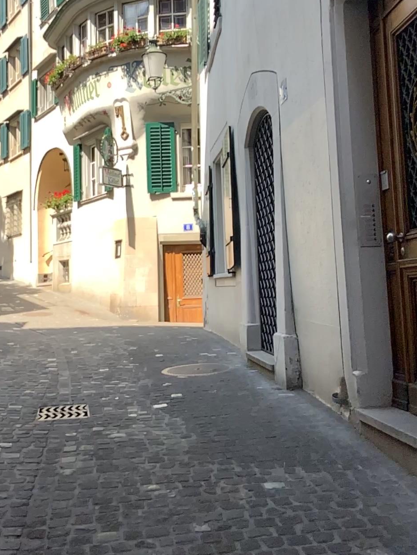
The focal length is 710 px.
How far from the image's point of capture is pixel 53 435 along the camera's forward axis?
4558 millimetres

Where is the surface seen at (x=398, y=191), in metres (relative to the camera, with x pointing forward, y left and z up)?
(4.19, -1.10, 0.50)

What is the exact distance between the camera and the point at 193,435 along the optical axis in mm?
4532

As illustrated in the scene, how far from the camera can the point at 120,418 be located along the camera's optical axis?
16.3 feet

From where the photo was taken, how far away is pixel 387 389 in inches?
178

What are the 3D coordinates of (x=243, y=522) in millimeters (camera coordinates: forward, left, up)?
(3154, -149, -1045)

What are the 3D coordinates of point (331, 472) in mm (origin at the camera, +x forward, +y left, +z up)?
(3732, -615, -981)

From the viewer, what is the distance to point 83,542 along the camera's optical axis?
2.99 meters

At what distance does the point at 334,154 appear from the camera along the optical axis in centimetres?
460

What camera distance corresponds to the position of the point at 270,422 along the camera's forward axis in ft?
15.6

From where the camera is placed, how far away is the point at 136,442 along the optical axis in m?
4.42

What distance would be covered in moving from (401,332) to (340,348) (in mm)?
583

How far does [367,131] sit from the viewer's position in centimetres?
456
